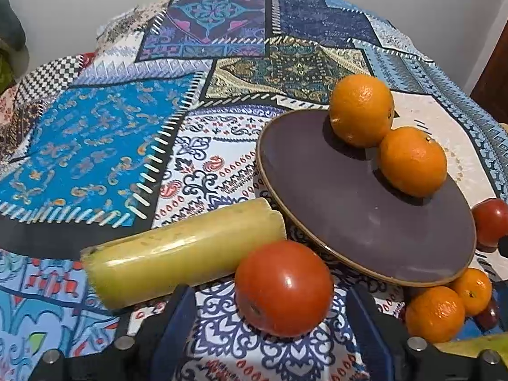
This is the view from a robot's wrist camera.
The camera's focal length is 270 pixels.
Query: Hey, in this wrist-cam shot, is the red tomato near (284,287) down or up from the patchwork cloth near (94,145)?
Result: down
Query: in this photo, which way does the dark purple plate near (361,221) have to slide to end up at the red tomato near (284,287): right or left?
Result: left
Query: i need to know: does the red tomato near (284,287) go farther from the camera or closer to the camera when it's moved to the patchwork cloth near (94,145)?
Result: farther
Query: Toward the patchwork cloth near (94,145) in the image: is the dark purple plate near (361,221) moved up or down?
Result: up
